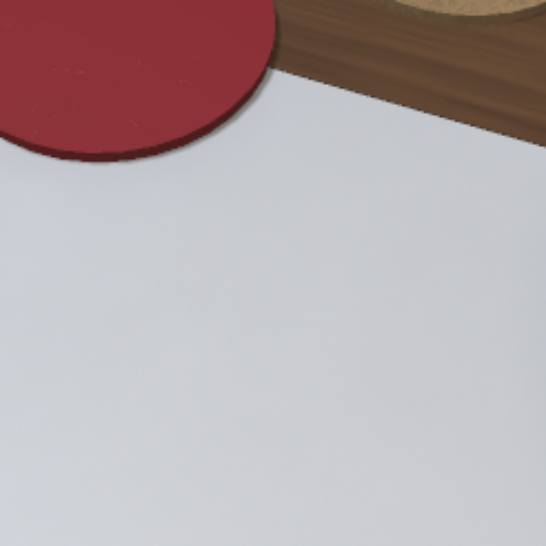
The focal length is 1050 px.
**Question:** Guess how far the coaster at 109,36 is from the lens. Give it in cm.
**Answer:** 28.1

**Question:** Which one's further back, pixel 367,49 or pixel 214,504?
**Answer:** pixel 367,49

**Question:** How far does the camera sit from pixel 340,125 in cm?
**Answer:** 27.3

**Question:** Give the depth of pixel 116,420 relative to the camera. Give it in cm.
**Answer:** 23.1

**Question:** Depth reading at pixel 478,458 in cm?
**Answer:** 22.9

**Question:** Report the point-to-point distance between the coaster at 109,36 and pixel 214,504. Give it in cm.
**Answer:** 12.9

**Question:** what is distance of pixel 518,507 to the camera
Give it in cm.
**Answer:** 22.4

**Question:** Estimate the distance that separates pixel 478,458 and pixel 116,420. Give it in cm.
**Answer:** 7.7

